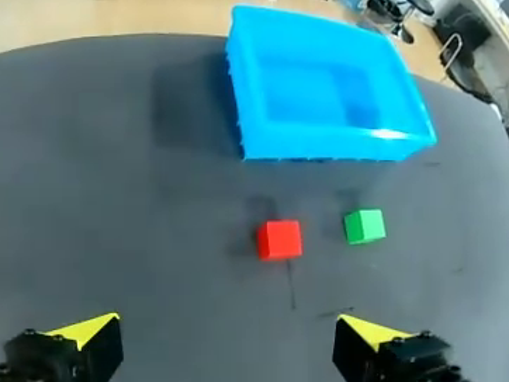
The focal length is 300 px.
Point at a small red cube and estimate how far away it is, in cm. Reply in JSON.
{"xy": [277, 236], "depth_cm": 24.9}
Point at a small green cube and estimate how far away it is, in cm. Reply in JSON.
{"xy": [364, 226], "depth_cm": 26.8}
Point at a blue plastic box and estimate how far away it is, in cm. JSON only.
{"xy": [324, 89], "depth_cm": 33.9}
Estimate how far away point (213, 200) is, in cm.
27.6
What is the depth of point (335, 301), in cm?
27.0
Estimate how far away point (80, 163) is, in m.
0.261
